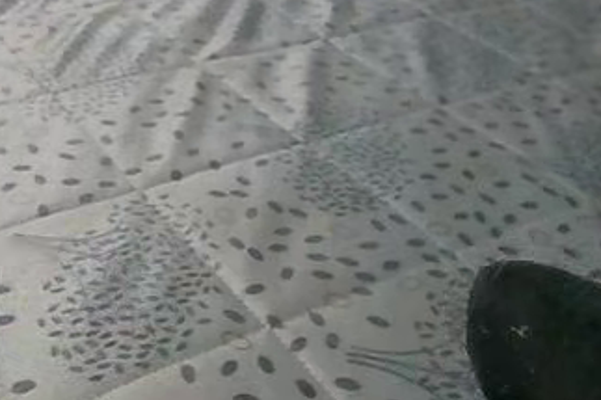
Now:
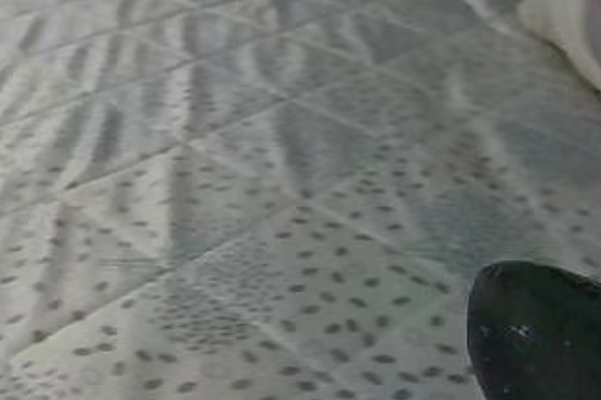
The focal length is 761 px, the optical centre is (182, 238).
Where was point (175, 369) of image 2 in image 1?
[304, 222]
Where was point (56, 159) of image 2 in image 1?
[199, 32]
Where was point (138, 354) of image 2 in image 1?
[270, 204]
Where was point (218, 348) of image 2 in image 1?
[347, 213]
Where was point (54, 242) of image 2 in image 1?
[195, 101]
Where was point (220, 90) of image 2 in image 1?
out of view
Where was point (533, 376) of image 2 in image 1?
on the gripper
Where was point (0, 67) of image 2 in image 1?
out of view
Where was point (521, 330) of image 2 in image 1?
on the gripper
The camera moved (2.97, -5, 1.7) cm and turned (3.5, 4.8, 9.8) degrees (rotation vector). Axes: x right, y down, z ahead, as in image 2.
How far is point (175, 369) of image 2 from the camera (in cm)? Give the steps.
In image 1: (304, 222)
Lens distortion: small
Without the rotation = (304, 222) rotated by (-3.5, -4.8, -9.8) degrees = (239, 253)
Parallax in y = 253 - 369 = -116 px
Pixels from centre = 253 - 238 = 15 px
Depth = (focal length * move down - pixels from centre * move ahead) / parallax = (761 * (-5) - 15 * 1.7) / (-116) = (-3805 - 25.5) / (-116) = -3830.5 / (-116) = 33.0 cm
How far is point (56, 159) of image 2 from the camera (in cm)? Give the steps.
In image 1: (199, 32)
Lens distortion: small
Without the rotation = (199, 32) rotated by (-3.5, -4.8, -9.8) degrees = (105, 86)
Parallax in y = 86 - 159 = -73 px
Pixels from centre = 86 - 238 = -152 px
Depth = (focal length * move down - pixels from centre * move ahead) / parallax = (761 * (-5) - (-152) * 1.7) / (-73) = (-3805 - (-258.4)) / (-73) = -3546.6 / (-73) = 48.6 cm
